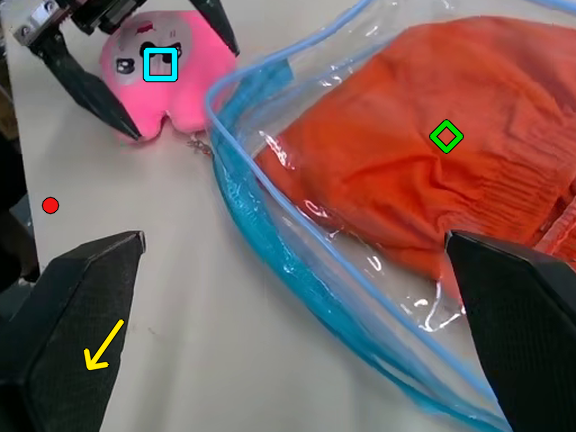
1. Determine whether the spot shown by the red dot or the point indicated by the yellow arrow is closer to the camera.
The point indicated by the yellow arrow, it seems.
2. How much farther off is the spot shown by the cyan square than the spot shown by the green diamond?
That's about 7.2 centimeters.
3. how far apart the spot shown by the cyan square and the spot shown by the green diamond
Roughly 18.1 centimeters.
